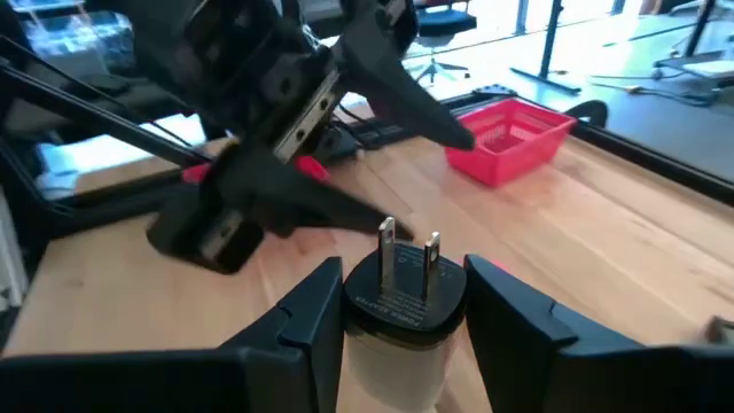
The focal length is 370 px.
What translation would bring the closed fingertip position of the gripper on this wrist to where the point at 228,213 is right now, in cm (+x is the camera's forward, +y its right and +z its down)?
(6.6, -7.9, -1.5)

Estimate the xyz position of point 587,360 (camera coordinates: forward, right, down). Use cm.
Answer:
(5.2, 3.0, 2.2)

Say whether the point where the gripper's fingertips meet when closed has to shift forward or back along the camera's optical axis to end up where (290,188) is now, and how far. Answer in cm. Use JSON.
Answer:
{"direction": "forward", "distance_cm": 5.3}

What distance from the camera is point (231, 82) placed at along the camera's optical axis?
175 millimetres

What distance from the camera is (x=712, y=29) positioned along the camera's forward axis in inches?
116.07

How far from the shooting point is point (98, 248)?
436 millimetres

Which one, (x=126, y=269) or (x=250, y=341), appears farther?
(x=126, y=269)

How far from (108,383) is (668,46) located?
4613 mm

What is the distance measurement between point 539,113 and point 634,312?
0.316m

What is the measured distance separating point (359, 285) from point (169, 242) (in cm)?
10.0

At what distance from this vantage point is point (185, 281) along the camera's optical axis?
1.257 ft

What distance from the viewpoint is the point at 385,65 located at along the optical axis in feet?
0.569

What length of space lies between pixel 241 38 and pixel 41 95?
14.43 inches

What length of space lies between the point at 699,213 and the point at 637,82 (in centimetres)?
318.1

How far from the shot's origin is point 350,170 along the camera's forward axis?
540 mm

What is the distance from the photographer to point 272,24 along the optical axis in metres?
0.175

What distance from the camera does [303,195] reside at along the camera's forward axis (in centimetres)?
16.3

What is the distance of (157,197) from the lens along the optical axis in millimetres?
491

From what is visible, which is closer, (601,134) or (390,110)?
(390,110)

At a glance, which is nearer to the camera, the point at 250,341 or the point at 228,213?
the point at 250,341

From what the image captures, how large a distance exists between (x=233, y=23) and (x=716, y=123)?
3097 mm

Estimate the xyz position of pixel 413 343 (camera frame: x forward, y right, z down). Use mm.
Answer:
(86, 9, 32)

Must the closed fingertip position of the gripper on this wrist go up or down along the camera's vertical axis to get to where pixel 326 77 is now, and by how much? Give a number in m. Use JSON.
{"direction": "up", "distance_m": 0.084}

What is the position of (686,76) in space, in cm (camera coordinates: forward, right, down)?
(287.2, 243.2, -101.2)

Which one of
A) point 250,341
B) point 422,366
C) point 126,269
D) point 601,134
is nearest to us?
point 250,341

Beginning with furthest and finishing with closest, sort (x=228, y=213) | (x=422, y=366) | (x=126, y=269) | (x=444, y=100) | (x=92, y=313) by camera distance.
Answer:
(x=444, y=100)
(x=126, y=269)
(x=92, y=313)
(x=228, y=213)
(x=422, y=366)

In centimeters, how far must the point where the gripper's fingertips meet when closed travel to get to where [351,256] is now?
29.3
